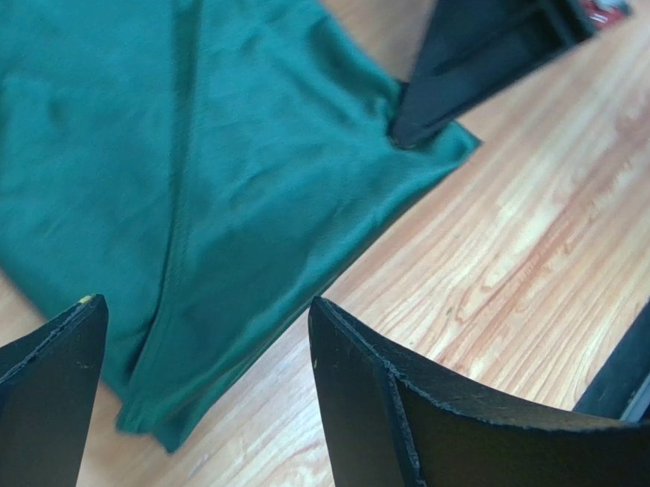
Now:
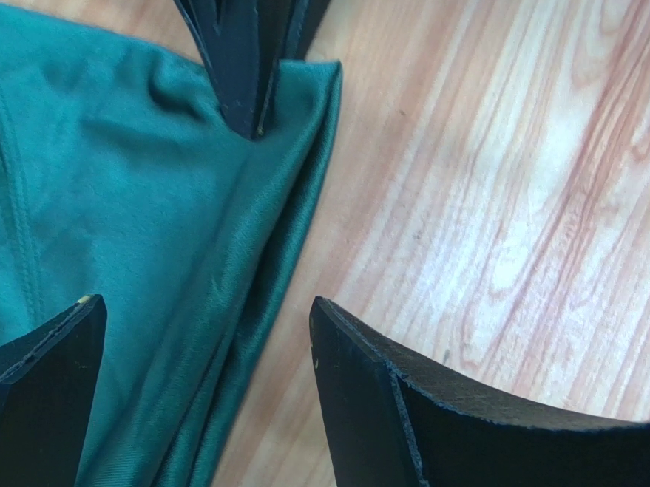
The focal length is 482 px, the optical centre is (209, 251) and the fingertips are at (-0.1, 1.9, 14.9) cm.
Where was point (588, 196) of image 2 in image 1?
[540, 258]
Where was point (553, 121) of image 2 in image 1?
[539, 211]
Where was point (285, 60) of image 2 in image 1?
[457, 120]
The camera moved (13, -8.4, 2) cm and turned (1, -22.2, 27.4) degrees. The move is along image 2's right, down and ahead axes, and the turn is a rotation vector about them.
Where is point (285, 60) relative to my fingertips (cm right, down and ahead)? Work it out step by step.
In image 1: (457, 120)
Lens distortion: small
Without the rotation = (457, 120) rotated by (-1, 22.2, -27.4) degrees = (626, -91)
Parallax in x = 626 - 285 = 341 px
Pixels from centre = 626 - 209 = 417 px
Depth = (focal length * move right - pixels from centre * move ahead) / parallax = (482 * 13 - 417 * 2) / 341 = (6266 - 834) / 341 = 5432 / 341 = 15.9 cm
Right of the camera = (x - centre x) * depth / focal length = (285 - 209) * 15.9 / 482 = 2.5 cm
Down from the camera = (y - centre y) * depth / focal length = (60 - 251) * 15.9 / 482 = -6.3 cm
From the fingertips = (right, down, depth) - fingertips = (2.5, -6.3, 15.9) - (-0.1, 1.9, 14.9) = (2.6, -8.2, 1.0) cm
Between the fingers? no
